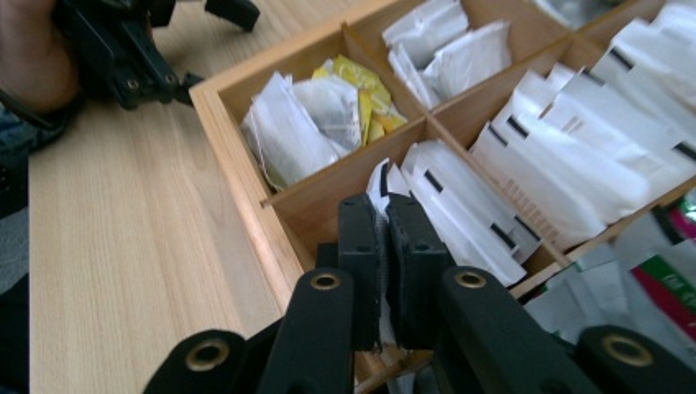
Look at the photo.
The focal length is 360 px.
- Which of these two is further from the camera: the spot at pixel (153, 237), the spot at pixel (511, 74)?
- The spot at pixel (153, 237)
- Which of these two is further from the camera: the spot at pixel (567, 140), the spot at pixel (102, 30)?
- The spot at pixel (102, 30)
- Which of these two is further from the camera: the white tea bag sachet located at (378, 186), the spot at pixel (270, 173)?
- The spot at pixel (270, 173)
- Which of these two is further from the camera: the spot at pixel (683, 245), the spot at pixel (137, 89)?
- The spot at pixel (137, 89)
- Length of the straight line joining the spot at pixel (270, 173) and the white tea bag sachet located at (378, 186)? (in cm)
- 5.2 cm
